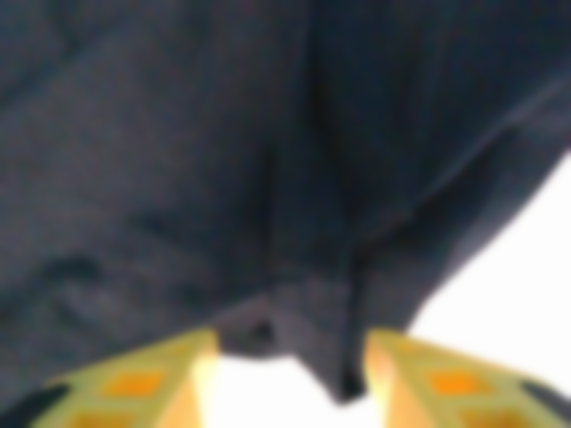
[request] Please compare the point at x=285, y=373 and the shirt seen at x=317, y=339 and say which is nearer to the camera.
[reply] the shirt seen at x=317, y=339
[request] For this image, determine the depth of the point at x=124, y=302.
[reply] approx. 126 mm
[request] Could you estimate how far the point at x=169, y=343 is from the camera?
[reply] approx. 82 mm
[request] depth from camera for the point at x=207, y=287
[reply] approx. 124 mm
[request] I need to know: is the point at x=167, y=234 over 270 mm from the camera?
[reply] no
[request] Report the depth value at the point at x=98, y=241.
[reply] approx. 120 mm
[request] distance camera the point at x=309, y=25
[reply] approx. 100 mm
